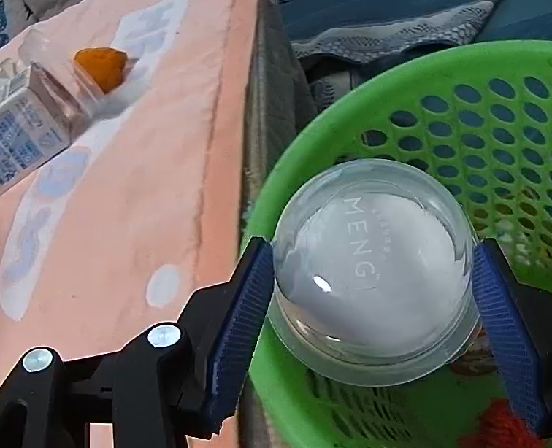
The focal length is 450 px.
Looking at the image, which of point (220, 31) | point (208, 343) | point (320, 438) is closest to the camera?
point (208, 343)

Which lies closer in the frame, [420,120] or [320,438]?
[320,438]

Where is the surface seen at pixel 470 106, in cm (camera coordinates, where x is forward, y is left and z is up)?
(26.6, -12.6, 7.5)

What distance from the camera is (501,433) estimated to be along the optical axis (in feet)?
0.937

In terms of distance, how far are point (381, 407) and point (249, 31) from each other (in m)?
0.306

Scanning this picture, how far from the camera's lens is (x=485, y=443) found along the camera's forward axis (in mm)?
292

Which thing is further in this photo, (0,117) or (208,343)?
(0,117)

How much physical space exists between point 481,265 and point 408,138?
0.597 feet

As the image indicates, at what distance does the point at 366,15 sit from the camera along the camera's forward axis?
2.791ft

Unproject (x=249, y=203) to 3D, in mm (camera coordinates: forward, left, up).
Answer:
(245, 14, 11)

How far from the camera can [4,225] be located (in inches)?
12.37

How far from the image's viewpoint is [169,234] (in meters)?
0.245

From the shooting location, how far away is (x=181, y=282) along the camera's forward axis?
224 millimetres

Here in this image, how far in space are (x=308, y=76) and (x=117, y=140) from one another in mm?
528

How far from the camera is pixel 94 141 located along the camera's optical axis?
33.3 cm

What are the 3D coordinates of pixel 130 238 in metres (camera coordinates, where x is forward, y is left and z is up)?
(0.254, 0.085, -0.011)

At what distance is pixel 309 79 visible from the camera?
770 millimetres

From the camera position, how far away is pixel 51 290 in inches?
9.99

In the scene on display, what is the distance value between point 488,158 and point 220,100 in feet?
0.640

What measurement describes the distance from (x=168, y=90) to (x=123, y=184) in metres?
0.093

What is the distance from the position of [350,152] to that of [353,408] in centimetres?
14.5

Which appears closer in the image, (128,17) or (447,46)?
(128,17)

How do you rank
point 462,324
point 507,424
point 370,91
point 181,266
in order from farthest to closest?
1. point 507,424
2. point 370,91
3. point 181,266
4. point 462,324
